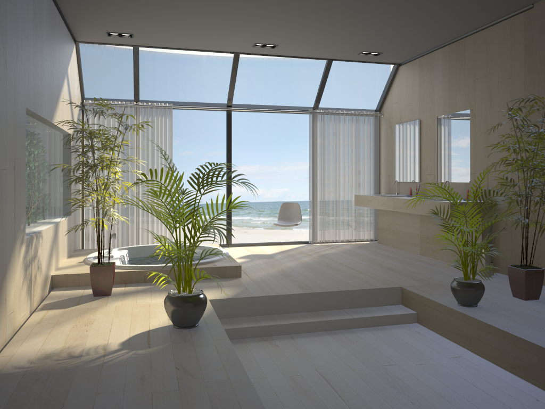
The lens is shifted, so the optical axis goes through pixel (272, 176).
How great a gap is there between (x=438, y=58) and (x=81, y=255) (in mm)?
5098

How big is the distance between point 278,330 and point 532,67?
11.6ft

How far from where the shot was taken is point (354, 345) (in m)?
3.65

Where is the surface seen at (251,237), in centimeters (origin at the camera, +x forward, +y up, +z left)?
(1751, -229, 78)

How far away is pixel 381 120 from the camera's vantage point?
25.2 ft

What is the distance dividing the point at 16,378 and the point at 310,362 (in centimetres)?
184

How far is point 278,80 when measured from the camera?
57.8 feet

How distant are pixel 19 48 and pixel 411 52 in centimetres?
490

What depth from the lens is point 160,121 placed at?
674 cm

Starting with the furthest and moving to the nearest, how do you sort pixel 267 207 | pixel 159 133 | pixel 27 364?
pixel 267 207 > pixel 159 133 > pixel 27 364

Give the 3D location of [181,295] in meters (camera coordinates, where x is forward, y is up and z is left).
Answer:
(3.21, -0.81, 0.62)

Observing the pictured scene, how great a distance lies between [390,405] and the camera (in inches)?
106

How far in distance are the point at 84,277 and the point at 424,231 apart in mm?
4194

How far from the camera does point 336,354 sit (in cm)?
347

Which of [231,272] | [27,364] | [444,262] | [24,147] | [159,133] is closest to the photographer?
[27,364]

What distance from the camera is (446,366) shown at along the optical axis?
10.7 feet

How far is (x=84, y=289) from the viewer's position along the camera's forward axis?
172 inches

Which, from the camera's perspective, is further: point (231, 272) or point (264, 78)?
point (264, 78)

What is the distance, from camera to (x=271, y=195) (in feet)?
57.7

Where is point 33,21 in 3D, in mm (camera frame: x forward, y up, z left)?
(3722, 1221, 1886)

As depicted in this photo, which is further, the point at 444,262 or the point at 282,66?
the point at 282,66

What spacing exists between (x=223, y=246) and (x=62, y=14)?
3.76m
